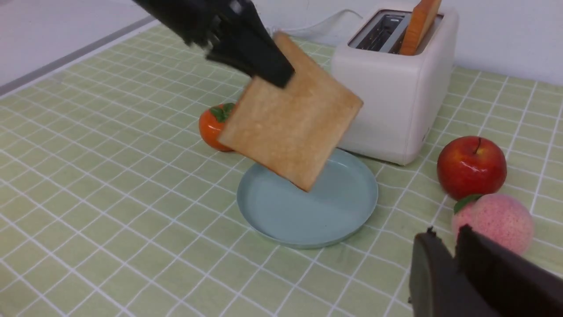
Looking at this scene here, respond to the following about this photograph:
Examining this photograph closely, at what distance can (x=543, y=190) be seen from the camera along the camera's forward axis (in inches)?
20.37

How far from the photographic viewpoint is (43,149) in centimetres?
71.4

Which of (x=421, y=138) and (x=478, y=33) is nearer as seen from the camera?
(x=421, y=138)

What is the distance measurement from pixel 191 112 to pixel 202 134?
146mm

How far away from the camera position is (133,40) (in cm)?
110.4

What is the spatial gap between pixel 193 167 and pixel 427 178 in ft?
1.149

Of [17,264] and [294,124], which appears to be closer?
[294,124]

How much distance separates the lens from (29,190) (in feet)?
2.038

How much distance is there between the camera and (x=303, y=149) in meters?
0.401

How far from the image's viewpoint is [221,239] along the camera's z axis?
1.651ft

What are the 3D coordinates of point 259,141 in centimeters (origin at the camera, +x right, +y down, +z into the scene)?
(-3.0, -2.4, 39.1)

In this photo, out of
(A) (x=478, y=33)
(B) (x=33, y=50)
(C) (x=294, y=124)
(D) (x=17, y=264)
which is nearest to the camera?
(C) (x=294, y=124)

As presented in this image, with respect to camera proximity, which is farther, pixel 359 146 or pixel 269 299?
pixel 359 146

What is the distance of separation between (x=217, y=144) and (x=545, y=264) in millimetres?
452

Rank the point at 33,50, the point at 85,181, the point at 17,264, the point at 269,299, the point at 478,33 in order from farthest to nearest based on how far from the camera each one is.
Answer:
the point at 33,50, the point at 478,33, the point at 85,181, the point at 17,264, the point at 269,299

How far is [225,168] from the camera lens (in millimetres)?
615

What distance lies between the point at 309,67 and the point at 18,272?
1.429ft

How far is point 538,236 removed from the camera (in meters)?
0.465

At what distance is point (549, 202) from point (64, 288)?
59.7 centimetres

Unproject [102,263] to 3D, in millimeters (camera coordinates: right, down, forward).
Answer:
(-231, 120, 493)

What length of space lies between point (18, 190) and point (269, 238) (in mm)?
427

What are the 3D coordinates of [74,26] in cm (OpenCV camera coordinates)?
(-54.4, -35.1, 101.2)

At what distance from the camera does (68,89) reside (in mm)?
897
